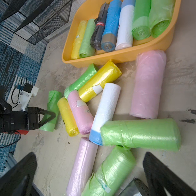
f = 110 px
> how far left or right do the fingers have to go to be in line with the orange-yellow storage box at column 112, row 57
Right by 6 cm.
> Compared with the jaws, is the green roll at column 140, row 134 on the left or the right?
Right.
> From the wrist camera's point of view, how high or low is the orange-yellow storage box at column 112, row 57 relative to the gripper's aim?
Up by 5 cm.
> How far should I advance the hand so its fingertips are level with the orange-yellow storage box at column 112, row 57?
23 cm.
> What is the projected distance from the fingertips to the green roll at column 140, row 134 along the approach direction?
9 cm.
